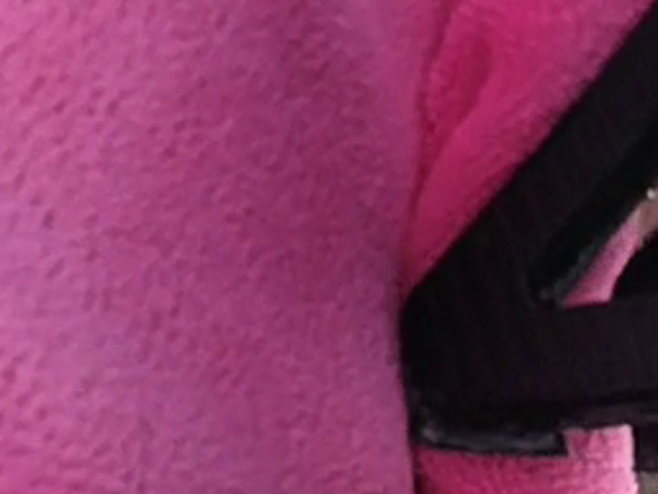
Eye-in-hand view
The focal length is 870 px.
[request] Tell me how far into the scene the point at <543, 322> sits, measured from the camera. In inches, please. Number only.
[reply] 3.2
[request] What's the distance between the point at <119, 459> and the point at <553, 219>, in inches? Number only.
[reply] 1.9
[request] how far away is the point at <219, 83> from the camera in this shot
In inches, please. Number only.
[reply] 2.9
